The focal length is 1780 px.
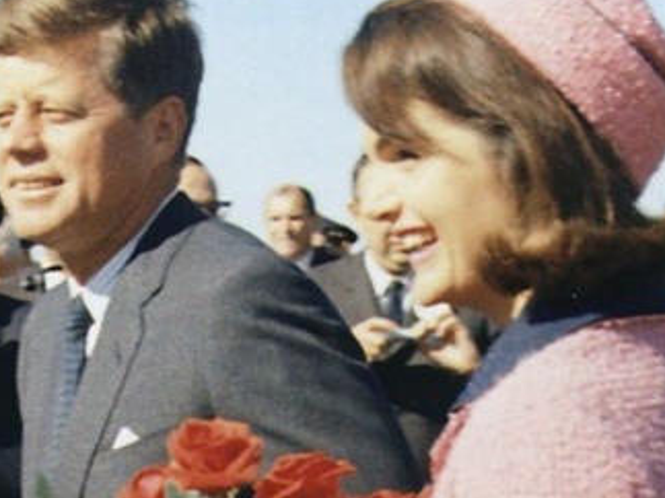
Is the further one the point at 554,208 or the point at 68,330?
the point at 68,330

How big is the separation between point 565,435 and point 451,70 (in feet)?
1.33

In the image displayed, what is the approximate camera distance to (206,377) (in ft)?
8.61

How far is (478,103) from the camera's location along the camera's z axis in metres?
1.78

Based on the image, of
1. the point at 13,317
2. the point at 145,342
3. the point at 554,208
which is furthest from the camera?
the point at 13,317

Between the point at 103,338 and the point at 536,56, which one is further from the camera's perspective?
the point at 103,338

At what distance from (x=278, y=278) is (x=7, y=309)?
6.38ft

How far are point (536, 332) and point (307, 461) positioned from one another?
0.26m

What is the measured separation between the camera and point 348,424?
2.56m

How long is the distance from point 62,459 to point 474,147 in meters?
1.21

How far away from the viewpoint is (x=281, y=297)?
2697 millimetres

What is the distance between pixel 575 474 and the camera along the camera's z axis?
1.59 meters

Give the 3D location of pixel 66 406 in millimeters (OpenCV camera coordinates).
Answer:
(-450, 267, 3002)

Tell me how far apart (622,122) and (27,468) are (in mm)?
1627

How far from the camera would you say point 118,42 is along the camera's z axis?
300 cm

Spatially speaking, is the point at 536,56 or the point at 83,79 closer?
the point at 536,56

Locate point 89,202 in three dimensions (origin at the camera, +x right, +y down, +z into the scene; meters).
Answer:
(-0.40, -0.08, 2.92)

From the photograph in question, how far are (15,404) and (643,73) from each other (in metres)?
2.46

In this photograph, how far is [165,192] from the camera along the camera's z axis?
3048 mm

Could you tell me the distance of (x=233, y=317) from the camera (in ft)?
8.71

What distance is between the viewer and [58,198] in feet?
9.54

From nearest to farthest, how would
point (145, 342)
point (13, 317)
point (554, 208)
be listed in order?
point (554, 208)
point (145, 342)
point (13, 317)

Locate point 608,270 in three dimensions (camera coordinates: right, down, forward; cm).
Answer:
(27, 2, 174)
